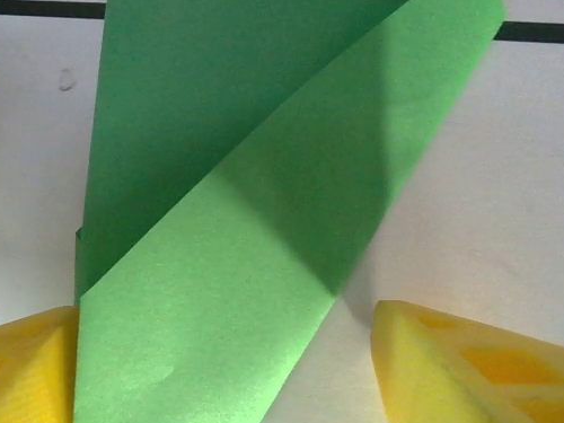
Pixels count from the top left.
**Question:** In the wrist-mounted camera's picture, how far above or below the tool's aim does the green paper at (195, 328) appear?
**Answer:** 7 millimetres up

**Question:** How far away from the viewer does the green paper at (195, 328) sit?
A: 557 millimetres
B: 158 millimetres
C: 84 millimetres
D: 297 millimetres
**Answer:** C: 84 millimetres

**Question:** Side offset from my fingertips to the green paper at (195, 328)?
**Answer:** 7 millimetres left

